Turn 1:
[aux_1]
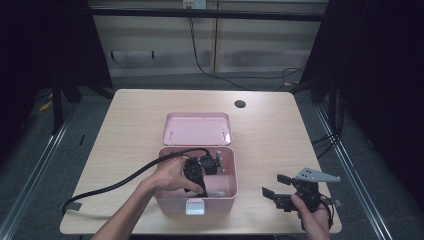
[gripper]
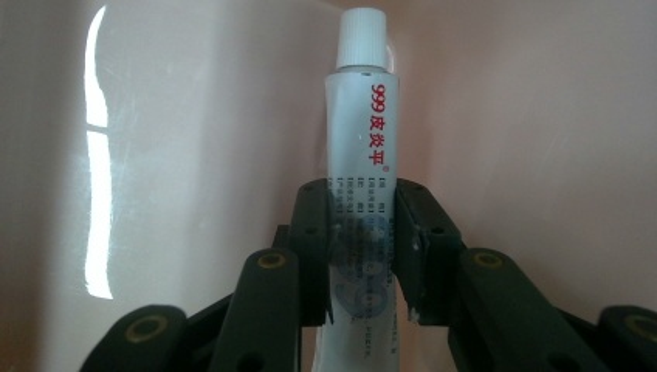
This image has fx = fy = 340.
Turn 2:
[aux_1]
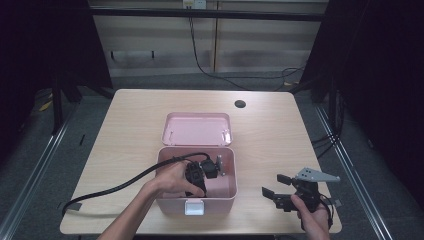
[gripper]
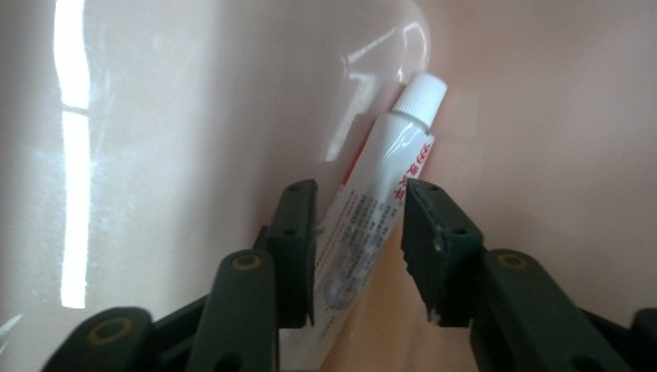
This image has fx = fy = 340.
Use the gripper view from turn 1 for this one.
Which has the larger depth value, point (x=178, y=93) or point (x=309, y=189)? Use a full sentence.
In terms of distance to the camera, between point (x=178, y=93) and point (x=309, y=189) the larger belongs to point (x=178, y=93).
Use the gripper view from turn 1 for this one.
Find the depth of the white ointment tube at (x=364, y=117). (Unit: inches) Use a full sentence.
The depth of the white ointment tube at (x=364, y=117) is 3.8 inches.
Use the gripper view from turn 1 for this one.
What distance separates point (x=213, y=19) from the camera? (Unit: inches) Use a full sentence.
The distance from the camera to point (x=213, y=19) is 5.1 inches.
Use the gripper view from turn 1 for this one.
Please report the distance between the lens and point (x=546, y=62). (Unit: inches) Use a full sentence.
The picture puts point (x=546, y=62) at a depth of 3.5 inches.
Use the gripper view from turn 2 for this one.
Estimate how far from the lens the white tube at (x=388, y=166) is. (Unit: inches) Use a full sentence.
Along the camera's viewing axis, the white tube at (x=388, y=166) is 4.7 inches out.
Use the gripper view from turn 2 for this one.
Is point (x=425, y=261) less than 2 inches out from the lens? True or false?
False
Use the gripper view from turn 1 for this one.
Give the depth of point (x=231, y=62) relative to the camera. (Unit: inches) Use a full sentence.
The picture puts point (x=231, y=62) at a depth of 5.3 inches.
